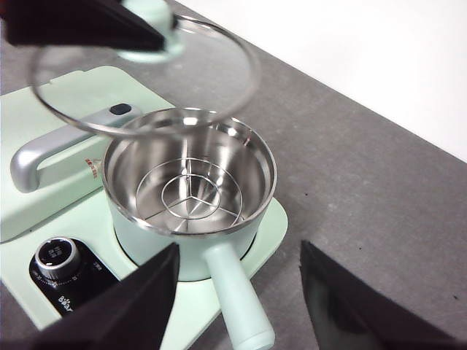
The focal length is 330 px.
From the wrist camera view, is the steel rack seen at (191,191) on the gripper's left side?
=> yes
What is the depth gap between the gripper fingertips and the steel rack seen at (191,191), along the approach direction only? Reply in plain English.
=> Measured along the approach axis, the fingertips are short of the steel rack seen at (191,191) by 8.8 in.
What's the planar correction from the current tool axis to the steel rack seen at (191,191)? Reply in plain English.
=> Aligning the claw with the steel rack seen at (191,191) in the gripper frame takes 2.1 in left and 3.0 in down.
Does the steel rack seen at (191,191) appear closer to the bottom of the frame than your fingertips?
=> No.
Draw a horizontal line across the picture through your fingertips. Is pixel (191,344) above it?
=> No.
